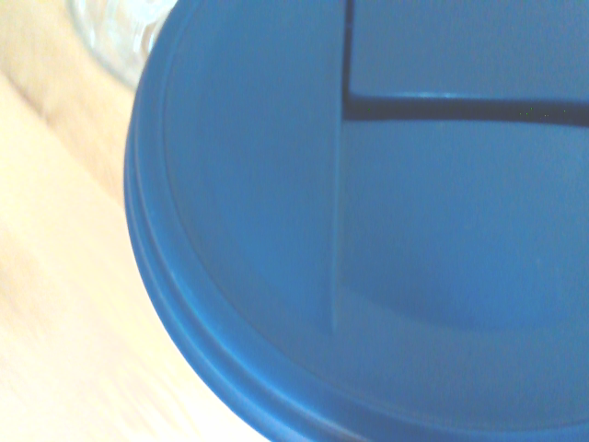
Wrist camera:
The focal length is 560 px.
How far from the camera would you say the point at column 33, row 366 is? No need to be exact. 39 cm
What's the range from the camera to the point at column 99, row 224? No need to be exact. 37 cm
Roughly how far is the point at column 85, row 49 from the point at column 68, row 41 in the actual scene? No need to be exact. 1 cm
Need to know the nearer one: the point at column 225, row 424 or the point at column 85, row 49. the point at column 85, row 49
